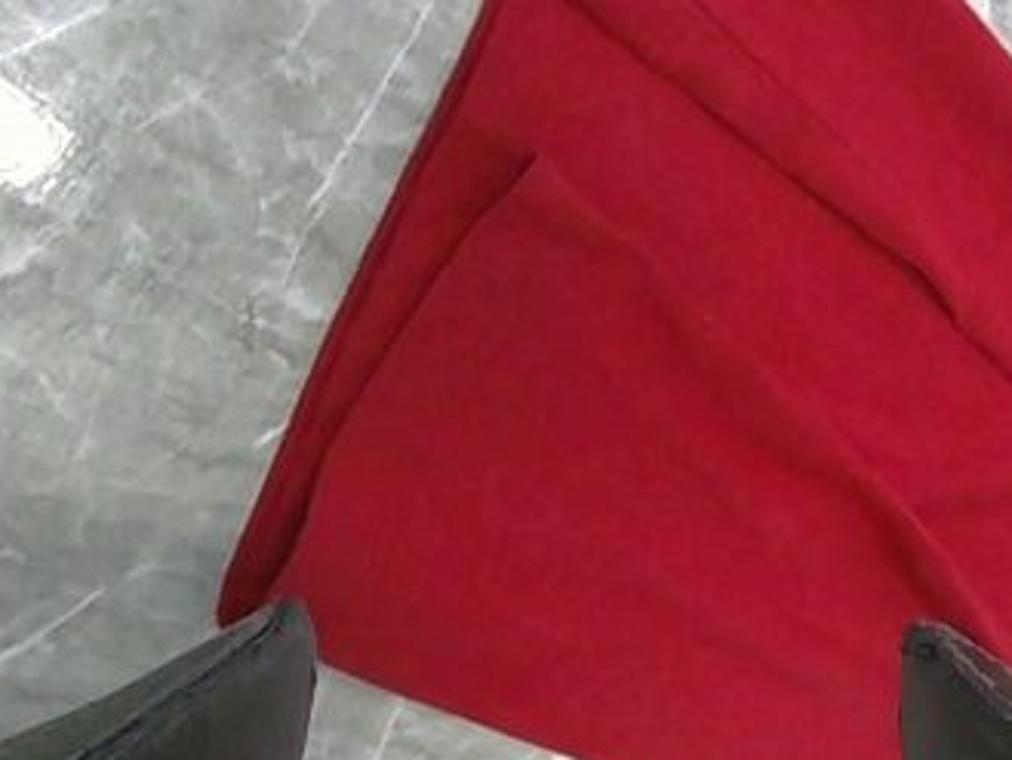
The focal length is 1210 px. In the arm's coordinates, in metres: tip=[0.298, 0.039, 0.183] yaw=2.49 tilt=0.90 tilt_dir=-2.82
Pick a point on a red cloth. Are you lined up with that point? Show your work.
Red cloth: pixel (761, 346)
Going straight down, the gripper lands at: (216, 468)
Offset right in the image ~ 0.163 m
Offset up in the image ~ 0.026 m
Image right, in the arm's axes = (cos(yaw), sin(yaw)) = (cos(2.49), sin(2.49)) = (-0.795, 0.606)
Image up, in the arm's axes = (-sin(yaw), cos(yaw)) = (-0.606, -0.795)
Move = offset right * image right + offset up * image up = 0.163 * (-0.795, 0.606) + 0.026 * (-0.606, -0.795) = (-0.145, 0.078) m
Target = tip + move = (0.298, 0.039) + (-0.145, 0.078) = (0.153, 0.117) m
Length of the move = sqrt((-0.145)**2 + 0.078**2) = 0.165 m
Lined up (within 0.02 m)? 0.165 >= 0.02, so no
